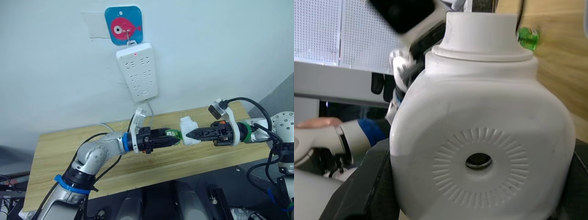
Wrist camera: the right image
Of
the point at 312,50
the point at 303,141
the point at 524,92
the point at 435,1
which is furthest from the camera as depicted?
the point at 312,50

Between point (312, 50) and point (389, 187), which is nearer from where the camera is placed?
point (389, 187)

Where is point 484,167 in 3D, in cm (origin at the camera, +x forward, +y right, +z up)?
(7.8, 1.4, -1.9)

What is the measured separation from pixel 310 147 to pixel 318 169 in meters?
0.030

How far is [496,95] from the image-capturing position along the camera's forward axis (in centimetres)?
6.6

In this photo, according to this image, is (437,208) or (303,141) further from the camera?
(303,141)

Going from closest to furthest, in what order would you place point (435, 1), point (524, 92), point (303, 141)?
point (524, 92), point (435, 1), point (303, 141)

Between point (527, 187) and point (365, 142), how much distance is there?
296mm

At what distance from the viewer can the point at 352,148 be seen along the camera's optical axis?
0.328 m

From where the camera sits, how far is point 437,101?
6.7cm

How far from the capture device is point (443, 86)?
6.8 cm

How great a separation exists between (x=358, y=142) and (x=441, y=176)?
0.284m

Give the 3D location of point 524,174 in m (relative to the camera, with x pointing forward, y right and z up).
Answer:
(0.074, 0.026, -0.021)

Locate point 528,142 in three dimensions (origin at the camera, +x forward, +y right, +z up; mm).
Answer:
(69, 26, -10)

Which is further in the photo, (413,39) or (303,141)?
(303,141)

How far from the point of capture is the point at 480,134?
0.070 meters

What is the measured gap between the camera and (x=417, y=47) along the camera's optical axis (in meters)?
0.182

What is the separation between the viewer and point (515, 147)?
0.071 metres

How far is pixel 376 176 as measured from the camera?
68 millimetres

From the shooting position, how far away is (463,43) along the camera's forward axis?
7.1 cm

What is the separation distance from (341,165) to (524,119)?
304mm

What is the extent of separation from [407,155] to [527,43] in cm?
42.6

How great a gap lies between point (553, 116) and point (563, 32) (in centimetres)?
35.0
